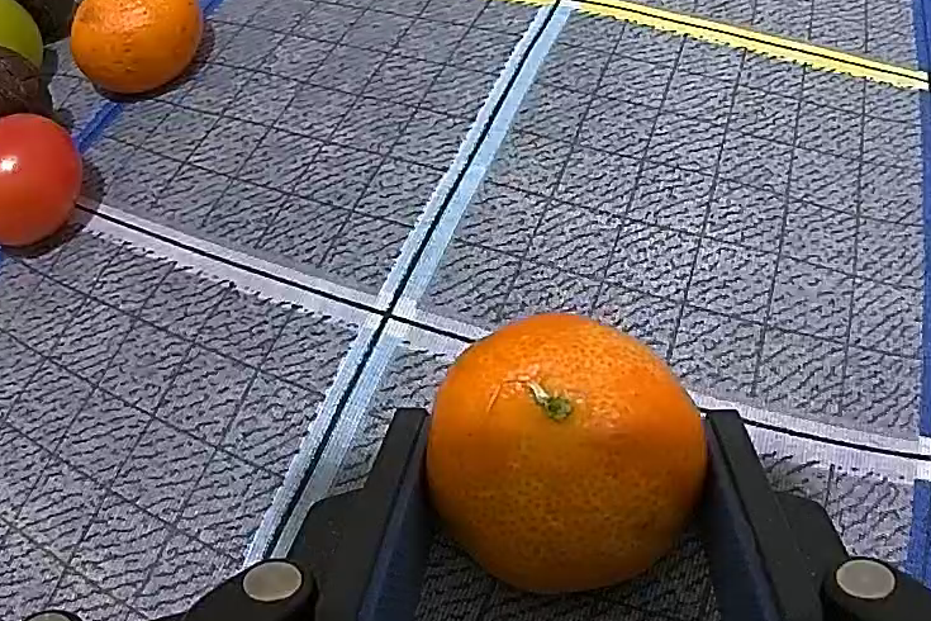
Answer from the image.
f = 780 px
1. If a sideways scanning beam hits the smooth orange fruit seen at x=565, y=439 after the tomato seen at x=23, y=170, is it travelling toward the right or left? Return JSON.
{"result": "right"}
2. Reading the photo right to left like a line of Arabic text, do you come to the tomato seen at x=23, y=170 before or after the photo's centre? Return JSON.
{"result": "after"}
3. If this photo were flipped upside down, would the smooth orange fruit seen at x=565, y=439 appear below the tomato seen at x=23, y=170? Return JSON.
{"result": "no"}
